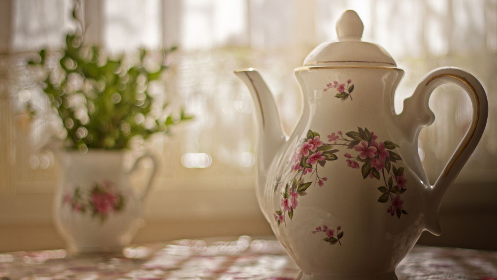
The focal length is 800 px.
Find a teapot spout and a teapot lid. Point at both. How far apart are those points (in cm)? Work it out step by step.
Teapot spout: at (264, 120), depth ≈ 64.4 cm
Teapot lid: at (349, 47), depth ≈ 59.3 cm
Gap in the image plane ≈ 8.1 cm
Depth gap = 64.4 - 59.3 = 5.1 cm
Total distance = √(gap in the image plane² + depth gap²) = √(8.1² + 5.1²) = 9.6 cm
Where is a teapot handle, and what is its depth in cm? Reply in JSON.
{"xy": [429, 118], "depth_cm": 59.7}
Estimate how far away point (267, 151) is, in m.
0.632
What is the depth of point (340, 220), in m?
0.556
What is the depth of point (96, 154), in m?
0.808
